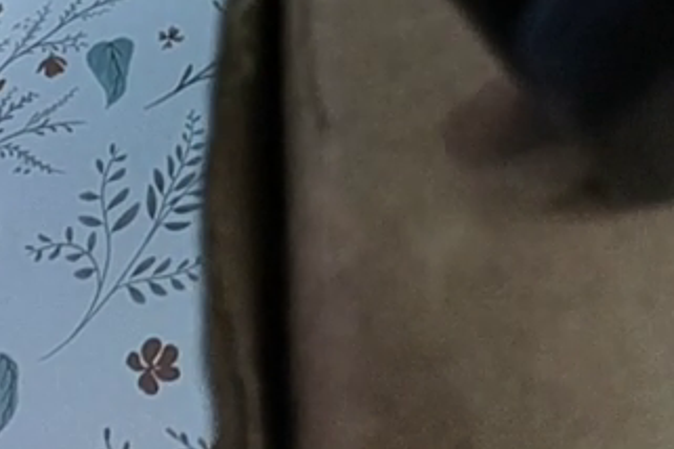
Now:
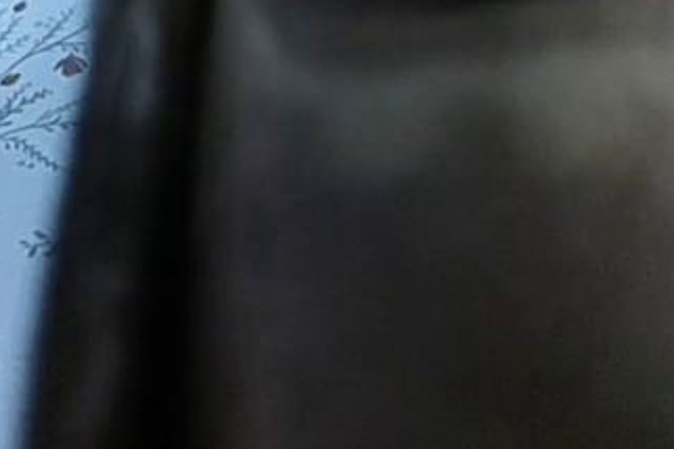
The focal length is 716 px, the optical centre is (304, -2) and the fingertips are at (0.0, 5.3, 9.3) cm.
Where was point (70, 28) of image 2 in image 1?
[47, 27]
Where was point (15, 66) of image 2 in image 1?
out of view
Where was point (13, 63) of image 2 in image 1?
out of view
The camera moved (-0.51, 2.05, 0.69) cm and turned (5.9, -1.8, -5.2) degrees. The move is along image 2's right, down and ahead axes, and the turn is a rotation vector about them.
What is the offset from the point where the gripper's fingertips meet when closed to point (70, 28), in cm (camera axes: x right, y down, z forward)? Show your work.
Match in image 1: (47, 27)
Lens distortion: small
Corrected for the turn = (47, 27) rotated by (-5.9, 1.8, 5.2) degrees = (65, 78)
Parallax in y = 78 − 28 = 50 px
Pixels from centre = 78 − (-2) = 80 px
Depth = (focal length × move down − pixels from centre × move ahead) ÷ parallax = (716 × 2.05 − 80 × 0.69) ÷ 50 = (1467.8 − 55.2) ÷ 50 = 1412.6 ÷ 50 = 28.3 cm
Right of the camera ≈ -9.6 cm
Down from the camera ≈ 1.2 cm
From the fingertips = (right, down, depth) − fingertips = (-9.6, 1.2, 28.3) − (0.0, 5.3, 9.3) = (-9.6, -4.1, 19.0) cm
Would the fingertips close on that exact spot? no
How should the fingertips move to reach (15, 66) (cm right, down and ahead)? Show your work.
Match in image 1: out of view, so can't triangulate
Depth ≈ 26.6 cm
Right of the camera ≈ -11.4 cm
Down from the camera ≈ 2.7 cm
From the fingertips = (right, down, depth) − fingertips = (-11.4, 2.7, 26.6) − (0.0, 5.3, 9.3) = (-11.4, -2.6, 17.3) cm
Would the fingertips close on that exact spot? no
